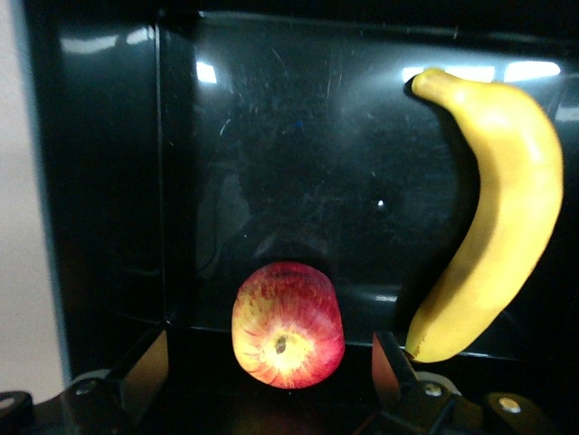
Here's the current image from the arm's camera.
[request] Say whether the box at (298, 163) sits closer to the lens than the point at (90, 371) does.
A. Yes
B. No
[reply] B
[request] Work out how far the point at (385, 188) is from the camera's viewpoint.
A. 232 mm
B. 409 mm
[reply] A
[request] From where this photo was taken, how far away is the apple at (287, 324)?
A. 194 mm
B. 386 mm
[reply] A
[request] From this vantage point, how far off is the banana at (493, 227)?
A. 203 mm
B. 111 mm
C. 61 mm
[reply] A
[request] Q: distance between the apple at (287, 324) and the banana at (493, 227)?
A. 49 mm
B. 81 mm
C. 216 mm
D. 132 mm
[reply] D
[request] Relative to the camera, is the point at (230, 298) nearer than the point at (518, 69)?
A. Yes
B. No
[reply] B
